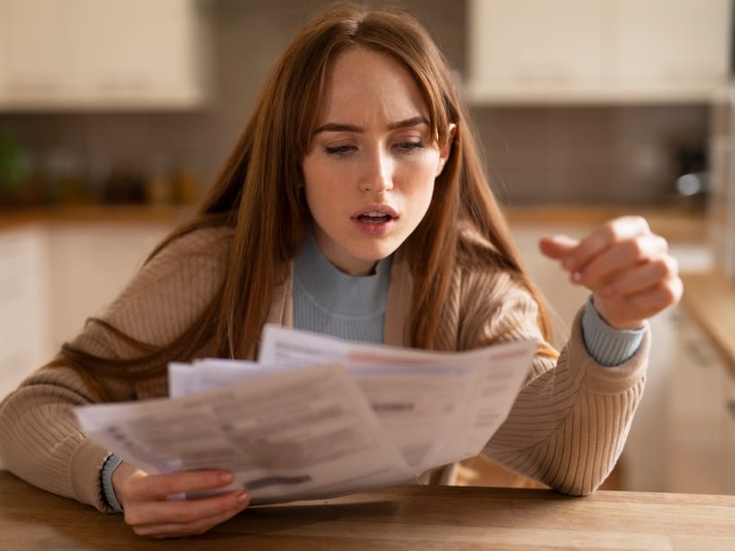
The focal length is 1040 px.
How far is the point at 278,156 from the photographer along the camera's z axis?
53.9 inches

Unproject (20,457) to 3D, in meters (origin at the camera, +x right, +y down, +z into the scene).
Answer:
(-0.40, 0.21, 1.20)

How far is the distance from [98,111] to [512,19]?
194cm

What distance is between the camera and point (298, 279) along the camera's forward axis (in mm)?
1507

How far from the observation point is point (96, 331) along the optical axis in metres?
1.39

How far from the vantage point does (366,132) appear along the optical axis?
4.26 ft

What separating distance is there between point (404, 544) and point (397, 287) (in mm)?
549

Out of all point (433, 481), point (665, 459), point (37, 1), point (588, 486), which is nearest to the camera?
point (588, 486)

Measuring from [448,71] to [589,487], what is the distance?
1.98ft

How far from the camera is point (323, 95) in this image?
132 centimetres

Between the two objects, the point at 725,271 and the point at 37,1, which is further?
the point at 37,1

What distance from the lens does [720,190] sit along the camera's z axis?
299cm

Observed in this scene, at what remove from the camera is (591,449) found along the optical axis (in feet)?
3.81

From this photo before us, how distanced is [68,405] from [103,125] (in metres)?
3.64

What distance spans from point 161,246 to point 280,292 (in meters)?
0.21

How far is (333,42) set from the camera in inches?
52.4

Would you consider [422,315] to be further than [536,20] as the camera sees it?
No

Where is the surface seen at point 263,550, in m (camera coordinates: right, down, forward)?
(-0.10, 0.26, 0.98)

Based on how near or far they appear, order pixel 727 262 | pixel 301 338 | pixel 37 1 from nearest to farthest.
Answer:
pixel 301 338 → pixel 727 262 → pixel 37 1

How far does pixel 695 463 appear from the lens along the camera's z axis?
268cm

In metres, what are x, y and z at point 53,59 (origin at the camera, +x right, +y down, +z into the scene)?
(-1.30, -0.90, 4.30)

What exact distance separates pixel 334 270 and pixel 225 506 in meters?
0.55

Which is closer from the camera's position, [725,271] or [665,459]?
[725,271]
